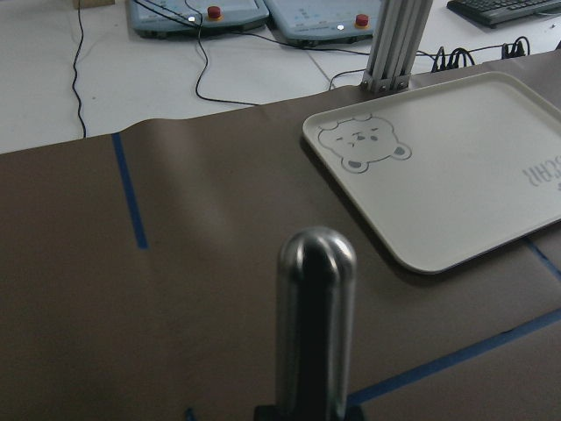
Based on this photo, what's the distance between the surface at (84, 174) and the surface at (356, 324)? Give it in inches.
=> 14.1 in
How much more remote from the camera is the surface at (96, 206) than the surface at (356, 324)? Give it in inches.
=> 2.9 in
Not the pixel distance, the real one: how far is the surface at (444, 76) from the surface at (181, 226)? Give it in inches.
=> 19.8 in
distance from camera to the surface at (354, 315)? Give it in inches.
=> 15.5 in
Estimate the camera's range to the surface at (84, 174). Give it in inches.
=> 19.3 in
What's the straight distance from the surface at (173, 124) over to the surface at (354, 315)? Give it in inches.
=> 13.8 in
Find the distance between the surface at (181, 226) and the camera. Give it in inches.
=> 17.7 in
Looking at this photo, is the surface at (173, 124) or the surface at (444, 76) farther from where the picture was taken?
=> the surface at (444, 76)
